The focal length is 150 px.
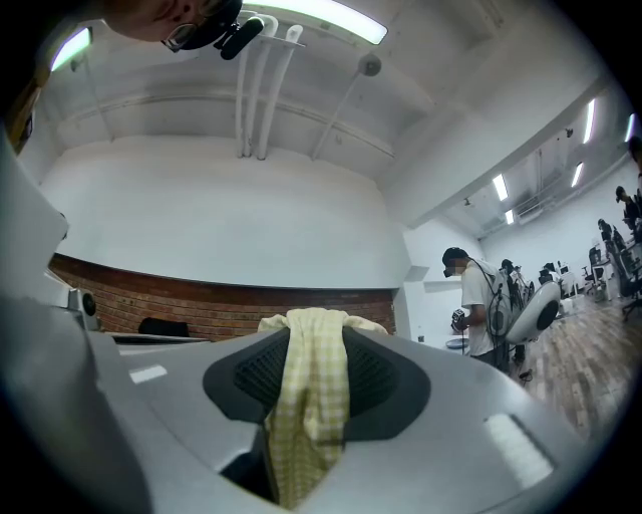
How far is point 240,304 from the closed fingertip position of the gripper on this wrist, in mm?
1194

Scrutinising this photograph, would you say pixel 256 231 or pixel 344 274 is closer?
pixel 256 231

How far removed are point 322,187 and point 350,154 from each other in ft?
2.271

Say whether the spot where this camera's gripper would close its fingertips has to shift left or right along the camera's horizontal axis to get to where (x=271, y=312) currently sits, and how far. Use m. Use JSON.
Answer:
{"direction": "left", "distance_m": 0.398}

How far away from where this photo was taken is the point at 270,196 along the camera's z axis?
4.432 ft

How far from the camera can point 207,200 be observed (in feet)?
3.580

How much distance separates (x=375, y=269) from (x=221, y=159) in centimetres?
203.4

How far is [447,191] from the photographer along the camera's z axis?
1221 mm

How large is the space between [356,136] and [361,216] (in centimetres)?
101.1

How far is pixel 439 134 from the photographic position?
1168mm

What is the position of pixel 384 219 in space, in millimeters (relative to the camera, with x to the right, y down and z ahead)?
(848, -494, 1926)

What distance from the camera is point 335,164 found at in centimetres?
193.1

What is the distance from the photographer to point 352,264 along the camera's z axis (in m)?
1.467

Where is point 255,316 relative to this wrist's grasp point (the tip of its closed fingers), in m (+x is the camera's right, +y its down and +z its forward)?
(-0.513, 0.423, 0.978)

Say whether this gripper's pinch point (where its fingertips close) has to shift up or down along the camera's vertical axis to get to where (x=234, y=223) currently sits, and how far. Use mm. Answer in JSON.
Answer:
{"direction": "up", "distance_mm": 322}

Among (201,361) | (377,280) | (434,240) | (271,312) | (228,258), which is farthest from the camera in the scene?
(434,240)

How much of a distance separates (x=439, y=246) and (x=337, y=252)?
2159 mm

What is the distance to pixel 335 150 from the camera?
1.727 meters

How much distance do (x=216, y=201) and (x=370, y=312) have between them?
183.7cm

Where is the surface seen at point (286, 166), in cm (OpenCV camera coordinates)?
(-40.4, -102.9, 156.3)

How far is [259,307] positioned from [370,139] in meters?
2.311

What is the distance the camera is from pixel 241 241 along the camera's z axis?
1114 millimetres

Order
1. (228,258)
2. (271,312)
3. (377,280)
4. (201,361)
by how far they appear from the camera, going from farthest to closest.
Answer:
(377,280), (271,312), (228,258), (201,361)

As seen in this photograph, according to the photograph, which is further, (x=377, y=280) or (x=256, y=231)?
(x=377, y=280)

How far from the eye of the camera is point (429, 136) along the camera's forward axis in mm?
1284

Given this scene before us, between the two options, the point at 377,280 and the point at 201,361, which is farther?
the point at 377,280

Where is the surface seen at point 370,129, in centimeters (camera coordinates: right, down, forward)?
(64.2, -166.9, 159.5)
